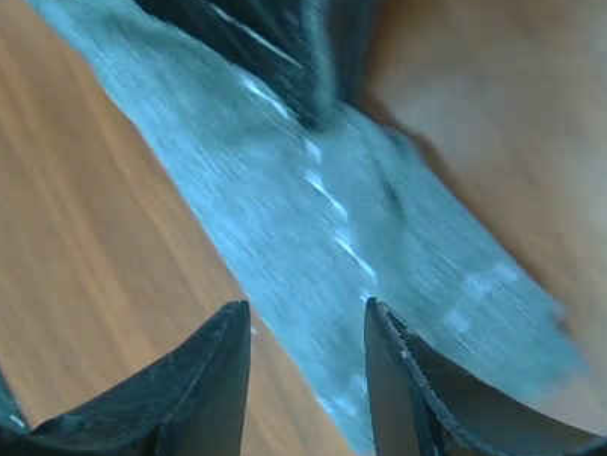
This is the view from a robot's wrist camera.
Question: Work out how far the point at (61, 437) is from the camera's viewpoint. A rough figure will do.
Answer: 7 centimetres.

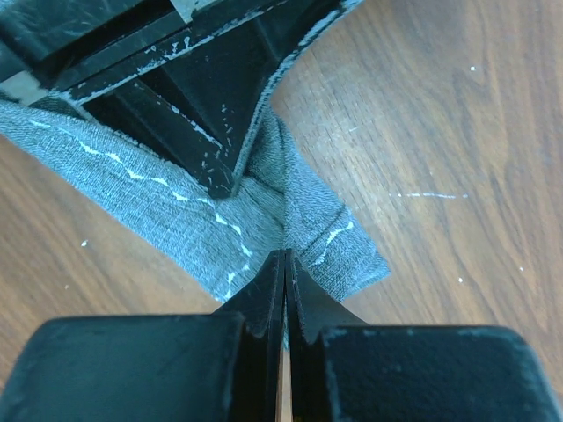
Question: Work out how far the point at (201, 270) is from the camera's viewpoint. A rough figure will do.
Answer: 17 centimetres.

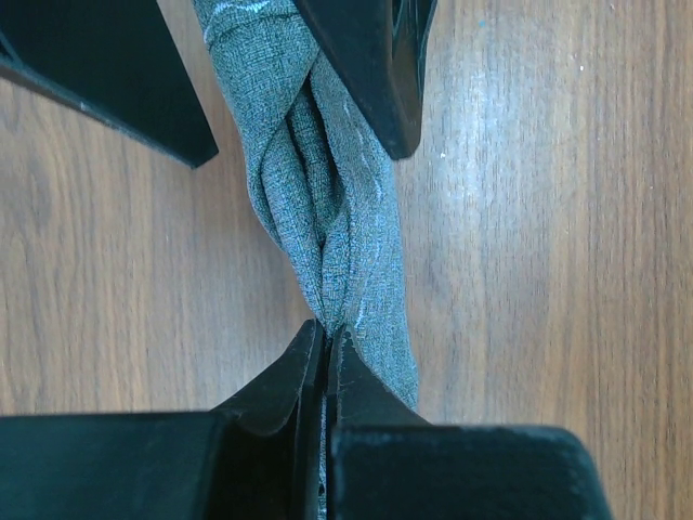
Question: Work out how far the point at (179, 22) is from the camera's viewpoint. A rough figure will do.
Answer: 21 centimetres.

